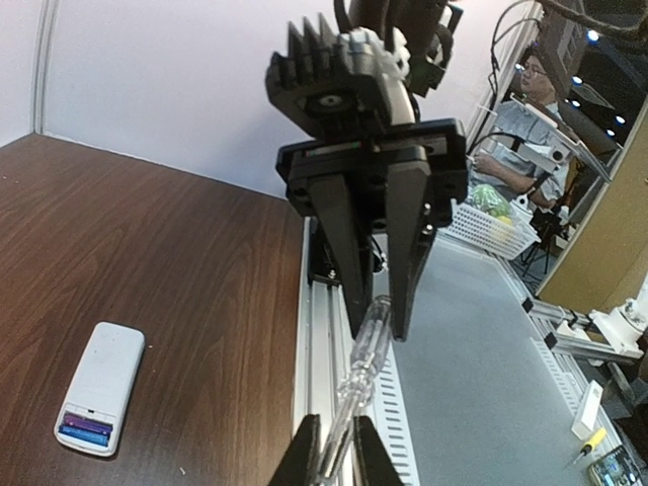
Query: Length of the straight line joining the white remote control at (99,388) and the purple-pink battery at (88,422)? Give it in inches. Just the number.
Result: 1.3
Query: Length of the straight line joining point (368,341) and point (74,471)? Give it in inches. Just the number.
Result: 10.2
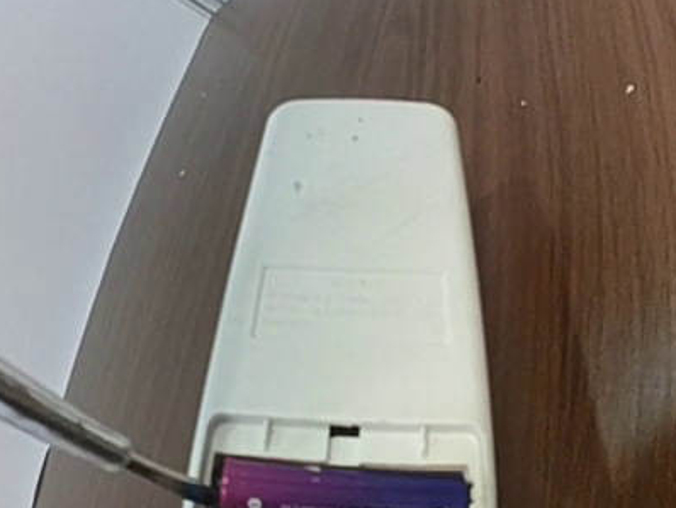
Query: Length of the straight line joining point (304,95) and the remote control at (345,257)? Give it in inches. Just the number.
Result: 9.6
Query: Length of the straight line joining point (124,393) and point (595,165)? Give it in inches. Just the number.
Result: 13.3
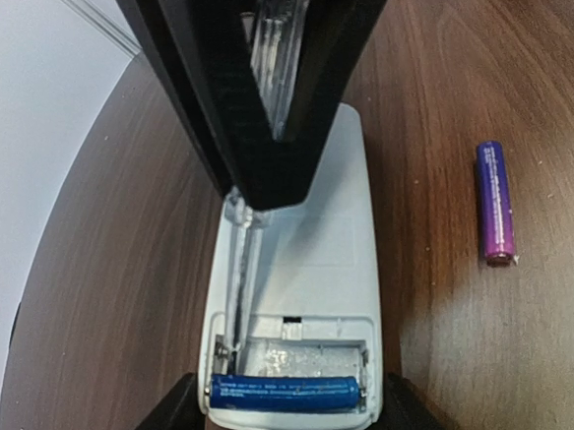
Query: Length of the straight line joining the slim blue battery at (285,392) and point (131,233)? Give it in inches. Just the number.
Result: 8.0
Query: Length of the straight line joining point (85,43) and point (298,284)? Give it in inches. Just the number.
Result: 31.1
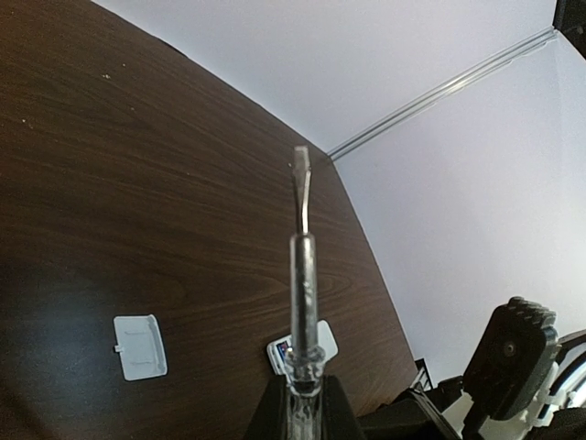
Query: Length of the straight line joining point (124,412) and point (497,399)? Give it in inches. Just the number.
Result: 8.9
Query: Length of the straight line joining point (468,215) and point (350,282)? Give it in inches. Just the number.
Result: 16.9
